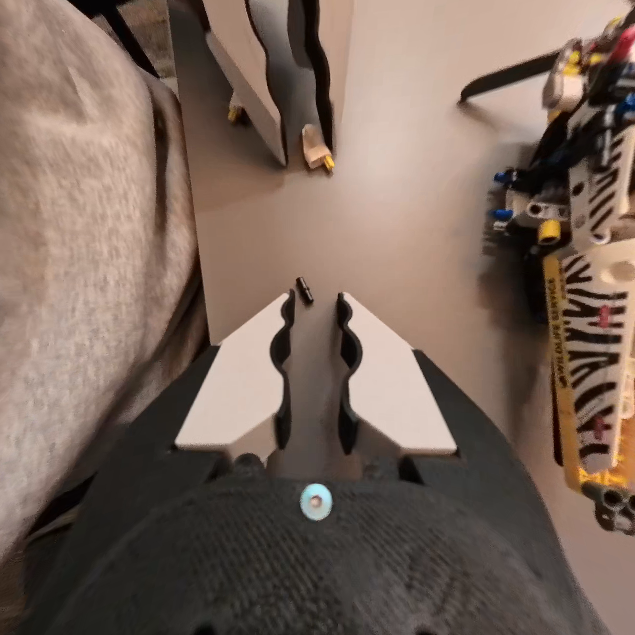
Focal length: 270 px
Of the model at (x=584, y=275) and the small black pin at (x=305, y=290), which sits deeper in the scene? the small black pin
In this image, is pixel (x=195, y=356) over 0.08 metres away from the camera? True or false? true
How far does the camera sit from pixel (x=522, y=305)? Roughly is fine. 0.15 metres
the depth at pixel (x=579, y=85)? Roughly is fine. 0.12 metres
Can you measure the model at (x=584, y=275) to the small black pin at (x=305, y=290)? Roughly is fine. 0.12 metres
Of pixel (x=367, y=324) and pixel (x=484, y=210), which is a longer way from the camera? pixel (x=484, y=210)
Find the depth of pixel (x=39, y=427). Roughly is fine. 0.11 metres
